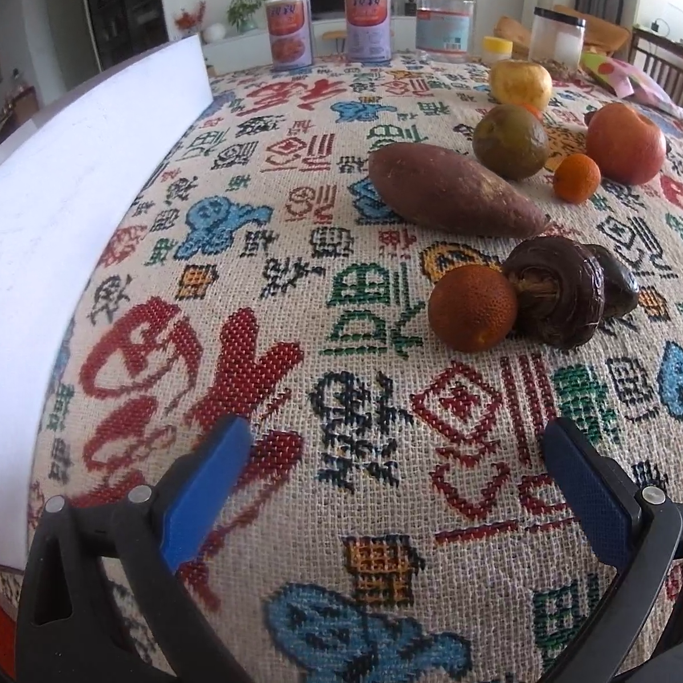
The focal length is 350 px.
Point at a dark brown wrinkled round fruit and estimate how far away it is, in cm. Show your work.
Pixel: (472, 305)
Opposite edges: (454, 349), (490, 268)
Size in the image = sqrt((490 - 454)^2 + (349 - 268)^2) = 89 px
True size: about 3.0 cm
Depth = focal length * true size / size in the image = 350 * 3.0 / 89 = 11.8 cm
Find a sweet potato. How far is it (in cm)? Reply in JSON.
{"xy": [441, 190], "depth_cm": 14.8}
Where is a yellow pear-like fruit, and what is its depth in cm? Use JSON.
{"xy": [517, 82], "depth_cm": 25.7}
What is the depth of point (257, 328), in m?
0.138
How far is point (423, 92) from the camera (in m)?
0.312
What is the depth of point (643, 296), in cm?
14.8
